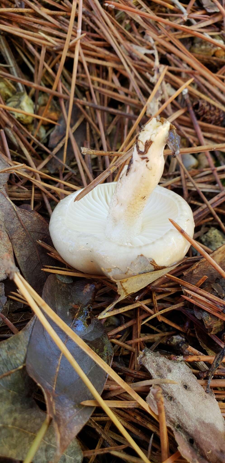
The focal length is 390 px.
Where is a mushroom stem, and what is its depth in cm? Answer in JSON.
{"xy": [137, 182], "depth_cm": 13.9}
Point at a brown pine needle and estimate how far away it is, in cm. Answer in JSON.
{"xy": [113, 403], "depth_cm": 12.5}
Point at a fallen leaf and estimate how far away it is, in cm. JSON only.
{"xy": [58, 366], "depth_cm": 12.2}
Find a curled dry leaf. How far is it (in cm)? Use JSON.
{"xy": [137, 281], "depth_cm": 13.1}
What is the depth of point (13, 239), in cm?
15.7
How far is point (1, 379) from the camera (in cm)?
11.5
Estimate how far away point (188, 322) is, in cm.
15.2
